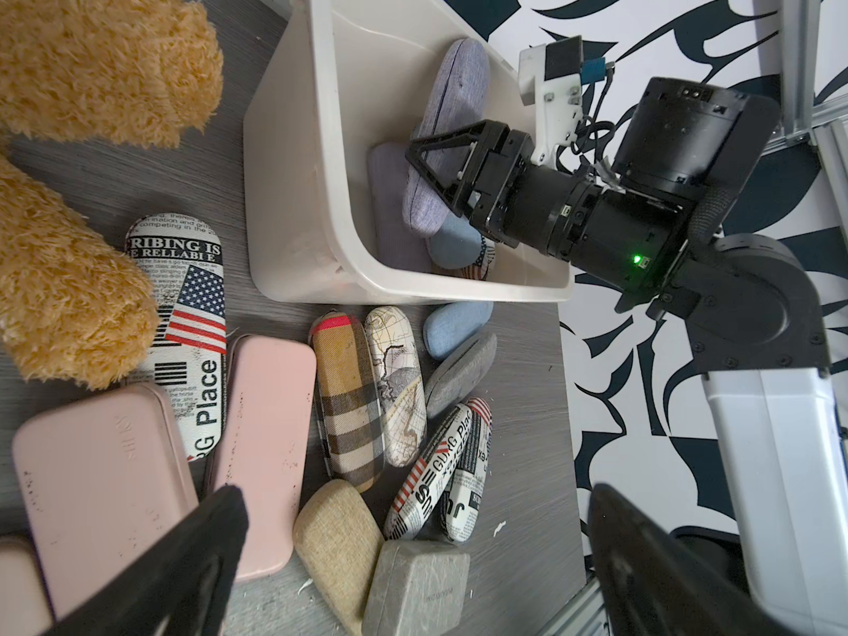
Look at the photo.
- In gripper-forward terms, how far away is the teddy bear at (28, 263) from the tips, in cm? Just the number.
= 10.1
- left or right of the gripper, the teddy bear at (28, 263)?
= left
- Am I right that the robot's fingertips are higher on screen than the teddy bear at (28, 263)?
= no
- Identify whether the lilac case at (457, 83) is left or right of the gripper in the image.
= right
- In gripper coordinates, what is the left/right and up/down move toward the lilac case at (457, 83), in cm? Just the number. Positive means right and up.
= (4.2, 11.0)
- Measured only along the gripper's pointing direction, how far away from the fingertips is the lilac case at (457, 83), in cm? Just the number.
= 28.6
